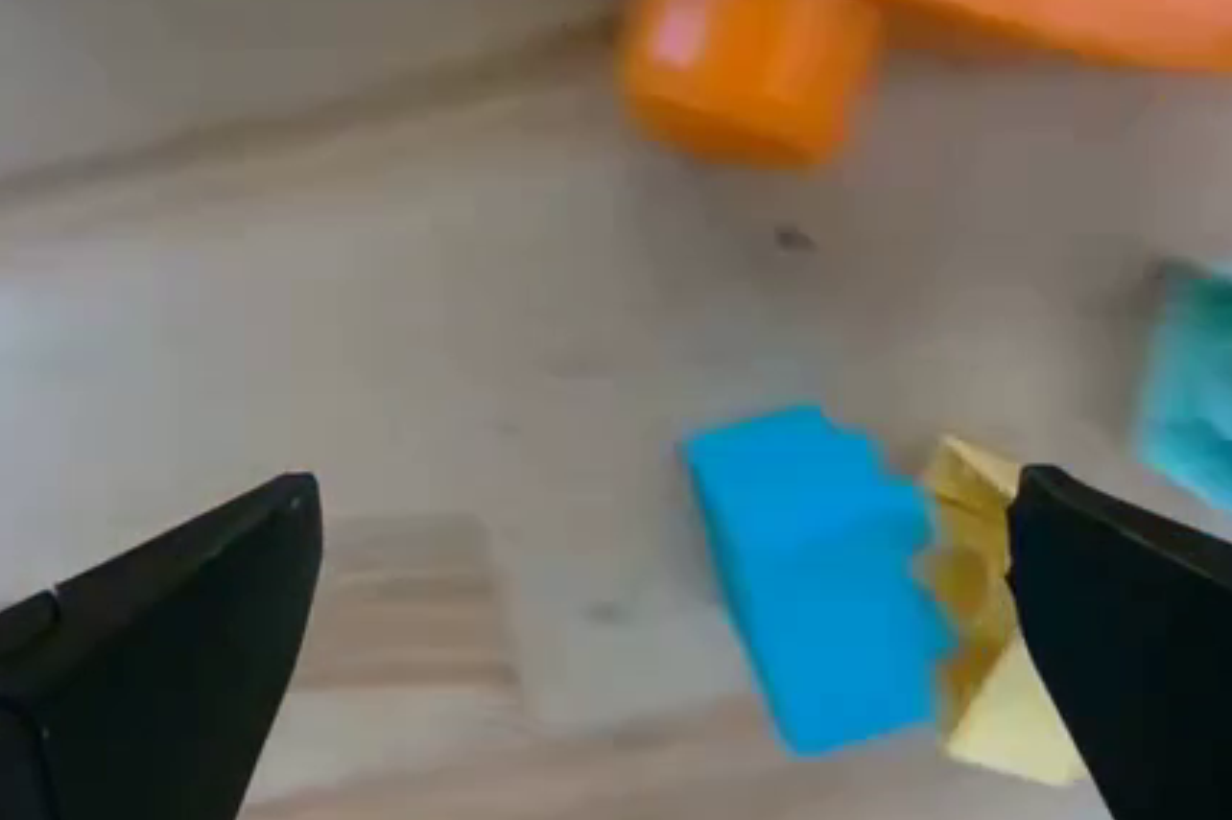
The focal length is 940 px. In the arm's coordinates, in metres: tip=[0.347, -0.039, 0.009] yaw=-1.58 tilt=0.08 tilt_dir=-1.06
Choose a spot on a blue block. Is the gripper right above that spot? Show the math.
Blue block: pixel (816, 574)
Spot straight below the gripper: (634, 428)
Error right in the picture: about 0.016 m
Error up in the picture: about -0.006 m
Picture right, in the arm's axes = (cos(yaw), sin(yaw)) = (cos(-1.58), sin(-1.58)) = (-0.009, -1.000)
Picture up, in the arm's axes = (-sin(yaw), cos(yaw)) = (1.000, -0.009)
Move = error right * picture right + error up * picture up = 0.016 * (-0.009, -1.000) + (-0.006) * (1.000, -0.009) = (-0.006, -0.016) m
New position = tip + move = (0.347, -0.039) + (-0.006, -0.016) = (0.341, -0.055) m
Distance to move = sqrt((-0.006)^2 + (-0.016)^2) = 0.017 m
Lined up (within 0.02 m)? 0.017 < 0.02, so yes
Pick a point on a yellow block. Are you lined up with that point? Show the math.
Yellow block: pixel (991, 654)
Spot straight below the gripper: (634, 428)
Error right in the picture: about 0.039 m
Error up in the picture: about -0.019 m
Picture right, in the arm's axes = (cos(yaw), sin(yaw)) = (cos(-1.58), sin(-1.58)) = (-0.009, -1.000)
Picture up, in the arm's axes = (-sin(yaw), cos(yaw)) = (1.000, -0.009)
Move = error right * picture right + error up * picture up = 0.039 * (-0.009, -1.000) + (-0.019) * (1.000, -0.009) = (-0.019, -0.039) m
New position = tip + move = (0.347, -0.039) + (-0.019, -0.039) = (0.328, -0.078) m
Distance to move = sqrt((-0.019)^2 + (-0.039)^2) = 0.043 m
Lined up (within 0.02 m)? 0.043 >= 0.02, so no
